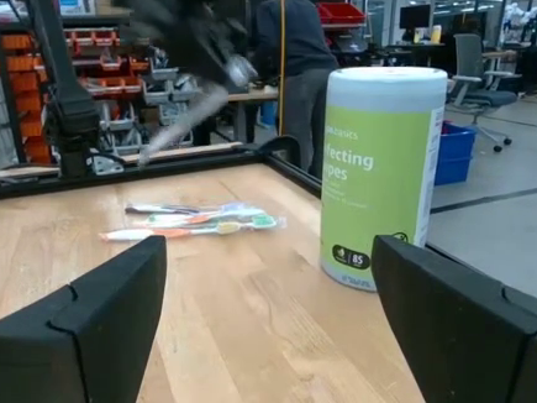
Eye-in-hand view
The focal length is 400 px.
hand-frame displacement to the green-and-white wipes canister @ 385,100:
12.2 centimeters right; 0.3 centimeters up; 24.4 centimeters forward
